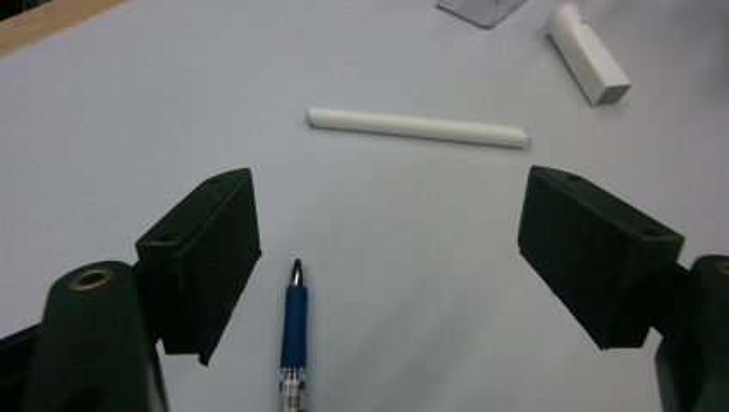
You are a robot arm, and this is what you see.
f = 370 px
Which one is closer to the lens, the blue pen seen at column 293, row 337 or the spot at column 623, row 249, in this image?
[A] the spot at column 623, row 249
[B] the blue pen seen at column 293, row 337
A
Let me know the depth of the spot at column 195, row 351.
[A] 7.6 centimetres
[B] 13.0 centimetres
A
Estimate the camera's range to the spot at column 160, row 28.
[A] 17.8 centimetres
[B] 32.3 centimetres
B
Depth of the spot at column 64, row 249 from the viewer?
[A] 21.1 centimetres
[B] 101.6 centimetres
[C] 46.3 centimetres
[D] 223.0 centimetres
A
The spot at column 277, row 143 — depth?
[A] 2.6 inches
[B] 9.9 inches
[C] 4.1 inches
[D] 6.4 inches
B
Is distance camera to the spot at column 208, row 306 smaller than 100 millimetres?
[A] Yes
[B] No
A
